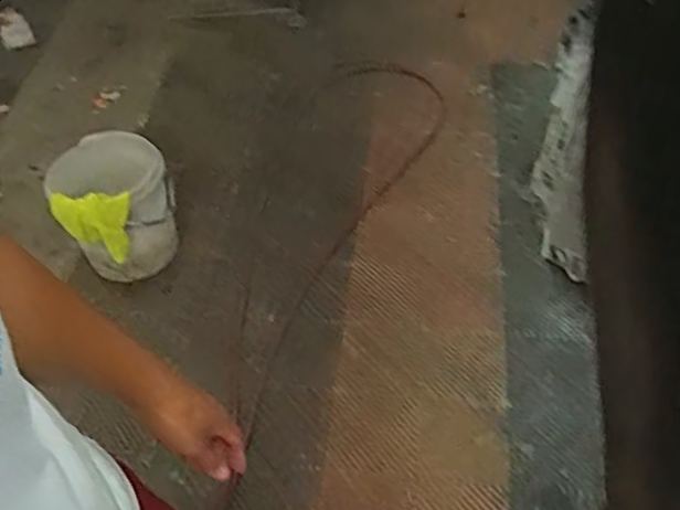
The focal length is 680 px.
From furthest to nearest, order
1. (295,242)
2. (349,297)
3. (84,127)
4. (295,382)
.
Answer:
(84,127), (295,242), (349,297), (295,382)

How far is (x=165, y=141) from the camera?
2.374m

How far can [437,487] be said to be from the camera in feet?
4.898

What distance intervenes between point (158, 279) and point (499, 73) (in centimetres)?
136.8

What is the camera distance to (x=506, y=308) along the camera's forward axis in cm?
177.2

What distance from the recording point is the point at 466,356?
1704 millimetres

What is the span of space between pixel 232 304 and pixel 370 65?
3.731ft

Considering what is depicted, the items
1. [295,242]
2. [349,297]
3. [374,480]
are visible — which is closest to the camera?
[374,480]

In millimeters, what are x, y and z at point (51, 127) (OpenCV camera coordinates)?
(-1009, -446, 2384)

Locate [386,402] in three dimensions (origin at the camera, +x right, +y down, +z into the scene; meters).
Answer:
(0.112, 0.353, 1.632)

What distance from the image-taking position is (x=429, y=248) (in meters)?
1.941

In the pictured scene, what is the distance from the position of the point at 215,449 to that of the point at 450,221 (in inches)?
53.05

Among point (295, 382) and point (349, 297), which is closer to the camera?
point (295, 382)

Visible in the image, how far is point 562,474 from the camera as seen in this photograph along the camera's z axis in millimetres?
1486

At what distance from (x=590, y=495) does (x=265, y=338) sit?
2.777 ft

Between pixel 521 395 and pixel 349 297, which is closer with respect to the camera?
pixel 521 395

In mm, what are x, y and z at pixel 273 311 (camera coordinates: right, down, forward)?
(-180, 153, 1836)

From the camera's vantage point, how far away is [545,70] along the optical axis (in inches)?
88.44

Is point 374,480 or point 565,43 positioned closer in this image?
point 374,480

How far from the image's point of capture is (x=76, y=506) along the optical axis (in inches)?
15.31

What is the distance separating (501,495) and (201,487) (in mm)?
650

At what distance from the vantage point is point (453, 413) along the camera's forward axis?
1603mm

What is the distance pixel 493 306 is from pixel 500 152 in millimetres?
660
